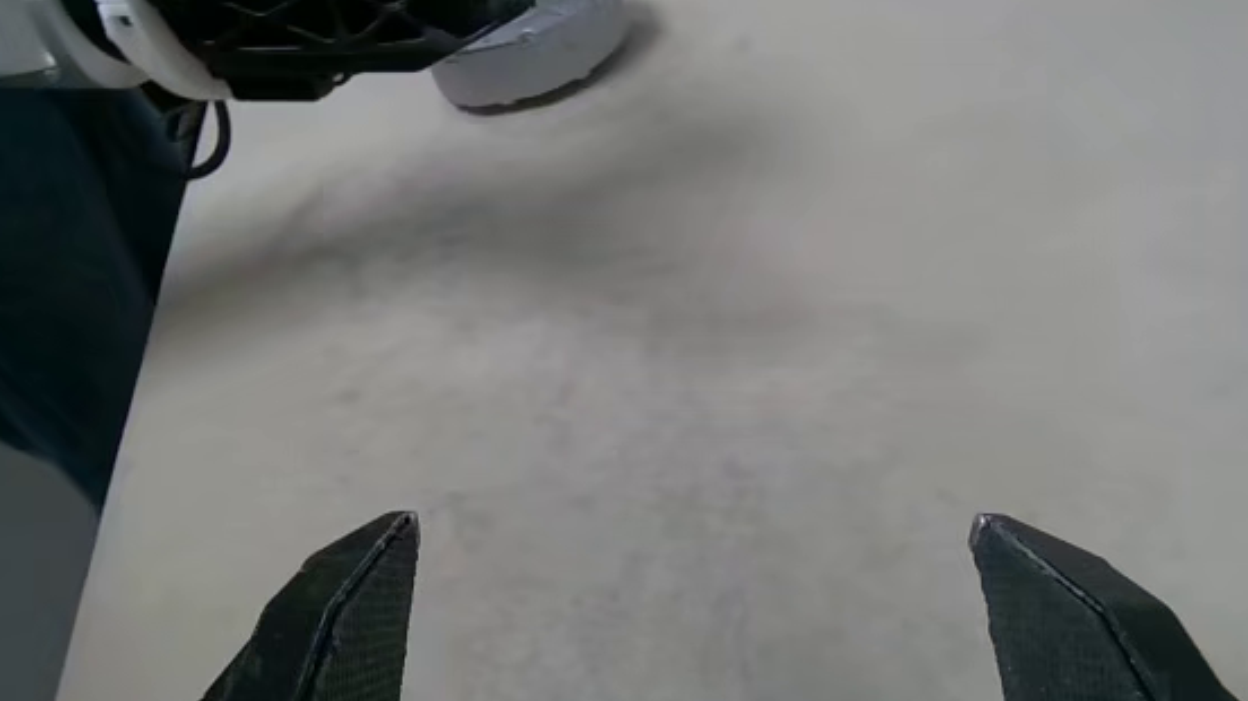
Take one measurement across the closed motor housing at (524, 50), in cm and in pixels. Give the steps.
Real size ≈ 8.0 cm
Endpoints: (440, 93), (624, 1)
Size in pixels = sqrt((624 - 440)^2 + (93 - 1)^2) = 206 px
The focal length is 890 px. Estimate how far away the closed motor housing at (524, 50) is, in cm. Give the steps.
Distance = focal length * real size / size in pixels = 890 * 8.0 / 206 = 34.6 cm
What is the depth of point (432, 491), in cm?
22.6
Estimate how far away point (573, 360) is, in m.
0.24
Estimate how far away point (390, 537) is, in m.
0.10
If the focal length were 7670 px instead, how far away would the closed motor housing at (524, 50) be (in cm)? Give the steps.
Distance = focal length * real size / size in pixels = 7670 * 8.0 / 206 = 297.9 cm
